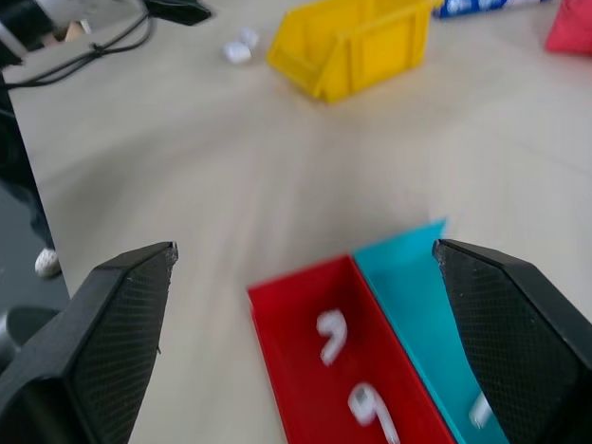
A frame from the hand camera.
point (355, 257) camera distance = 9.4in
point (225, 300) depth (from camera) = 10.5in
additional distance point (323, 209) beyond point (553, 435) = 10.0in
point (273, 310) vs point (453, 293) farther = Point (273, 310)
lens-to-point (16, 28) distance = 11.3in
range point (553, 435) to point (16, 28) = 15.5in
